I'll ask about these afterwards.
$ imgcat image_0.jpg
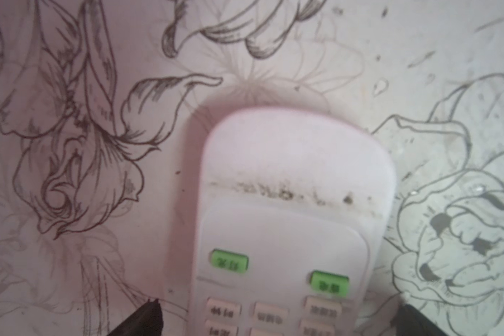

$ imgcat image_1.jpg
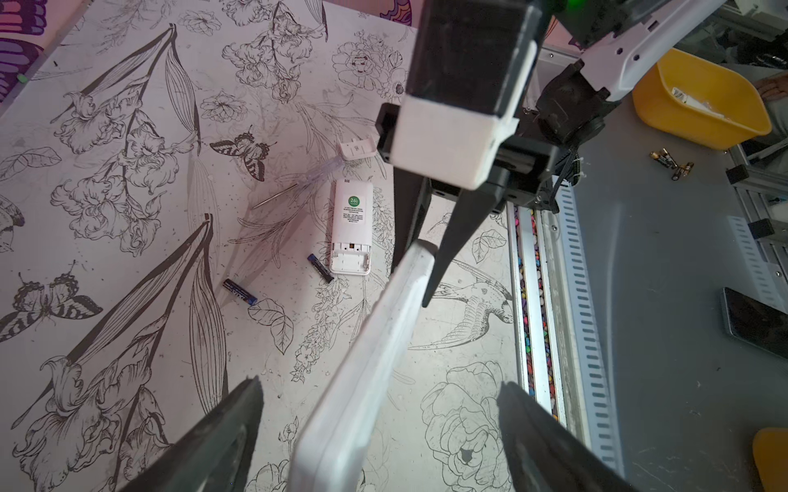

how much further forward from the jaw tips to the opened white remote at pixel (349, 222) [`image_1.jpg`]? 11.1in
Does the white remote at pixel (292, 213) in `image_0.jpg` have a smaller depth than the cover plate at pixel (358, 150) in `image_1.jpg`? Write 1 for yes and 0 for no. 1
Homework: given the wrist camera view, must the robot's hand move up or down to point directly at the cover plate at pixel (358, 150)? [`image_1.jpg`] Up
